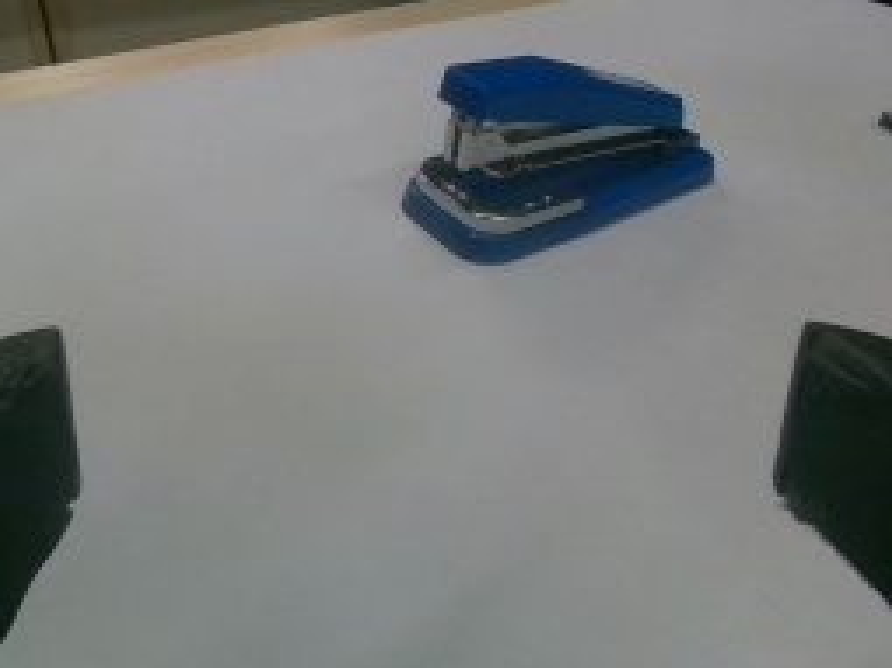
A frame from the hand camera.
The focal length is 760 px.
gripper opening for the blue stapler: 0.07 m
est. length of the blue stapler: 0.11 m
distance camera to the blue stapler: 0.29 m
